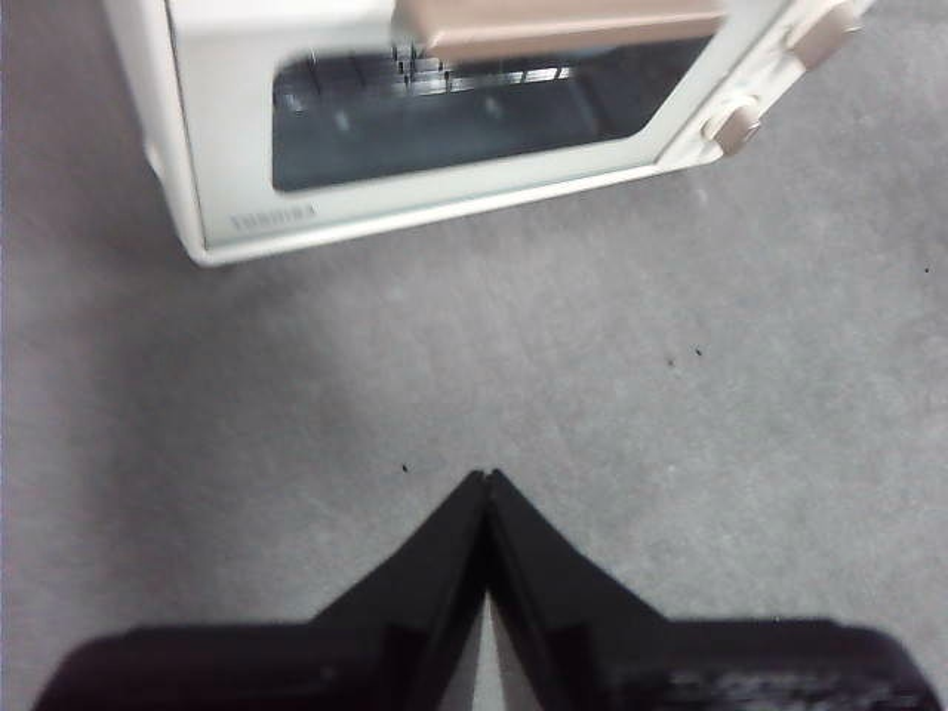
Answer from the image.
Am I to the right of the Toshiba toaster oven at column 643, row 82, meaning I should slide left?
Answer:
no
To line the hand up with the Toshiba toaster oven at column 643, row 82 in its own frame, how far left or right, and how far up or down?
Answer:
right: 0.086 m, then up: 0.082 m
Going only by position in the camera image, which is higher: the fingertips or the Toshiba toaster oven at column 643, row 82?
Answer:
the Toshiba toaster oven at column 643, row 82
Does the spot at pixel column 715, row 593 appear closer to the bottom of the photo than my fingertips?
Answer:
yes
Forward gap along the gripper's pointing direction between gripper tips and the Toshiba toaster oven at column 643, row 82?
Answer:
~0.296 m
